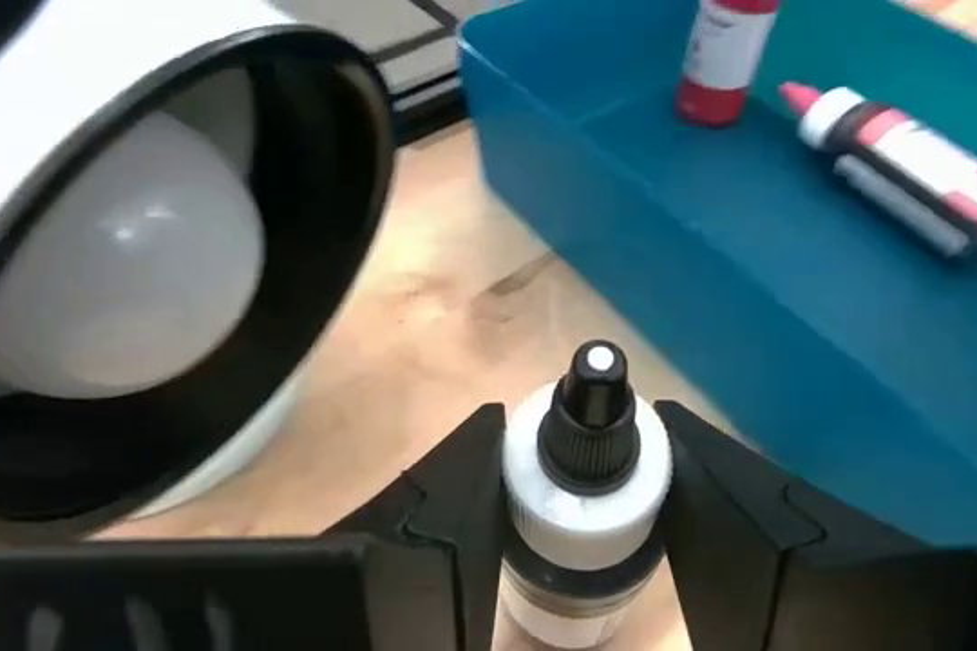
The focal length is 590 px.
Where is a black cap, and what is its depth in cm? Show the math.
Pixel: (587, 440)
Opposite edges: (545, 416), (634, 416)
Span in pixels = 634 - 545 = 89 px
Physical span ≈ 1.2 cm
Depth = focal length * physical span / span in pixels = 590 * 1.2 / 89 = 8.0 cm
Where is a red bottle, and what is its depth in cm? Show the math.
Pixel: (742, 33)
Opposite edges: (687, 47), (755, 67)
Span in pixels = sqrt((755 - 687)^2 + (67 - 47)^2) = 71 px
Physical span ≈ 3.4 cm
Depth = focal length * physical span / span in pixels = 590 * 3.4 / 71 = 28.3 cm
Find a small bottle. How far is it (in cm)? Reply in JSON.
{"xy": [948, 196], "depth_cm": 24.1}
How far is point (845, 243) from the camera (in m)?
0.264
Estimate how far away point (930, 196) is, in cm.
24.5
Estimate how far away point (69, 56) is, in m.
0.069
